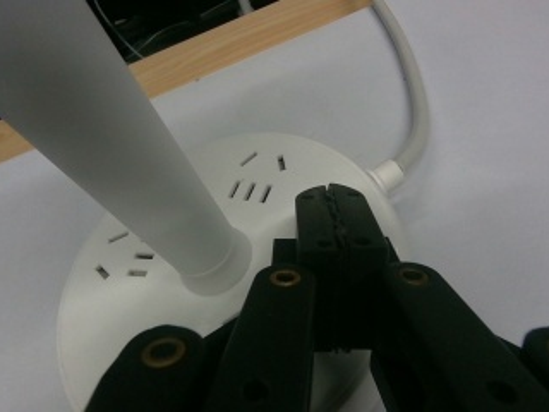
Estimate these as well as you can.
Which of the two, the surface at (x=167, y=320) or the stem at (x=100, y=136), is further from the camera?
=> Comparing the stem at (x=100, y=136) and the surface at (x=167, y=320), the more distant object is the surface at (x=167, y=320).
Please give distance of the stem at (x=100, y=136) from the surface at (x=38, y=342). Measure in centimeters.
=> The distance of the stem at (x=100, y=136) from the surface at (x=38, y=342) is about 12.7 cm.
please estimate depth for the surface at (x=11, y=270)
Measure in centimeters.
=> Measured from the camera, the surface at (x=11, y=270) is 18.1 cm away.
